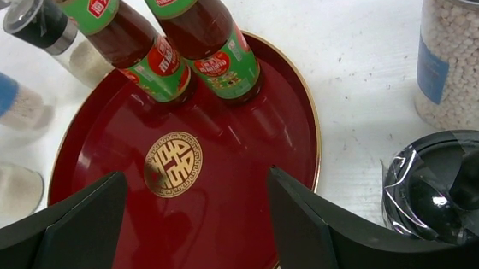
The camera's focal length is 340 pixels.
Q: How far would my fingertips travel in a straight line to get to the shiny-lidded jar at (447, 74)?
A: About 155 mm from the shiny-lidded jar at (447, 74).
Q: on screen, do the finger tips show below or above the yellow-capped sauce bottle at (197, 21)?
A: The finger tips appear below the yellow-capped sauce bottle at (197, 21) in the picture.
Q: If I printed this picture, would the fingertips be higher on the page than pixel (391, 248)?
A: Yes.
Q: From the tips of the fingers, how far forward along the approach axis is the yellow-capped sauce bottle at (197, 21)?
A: It's 133 mm.
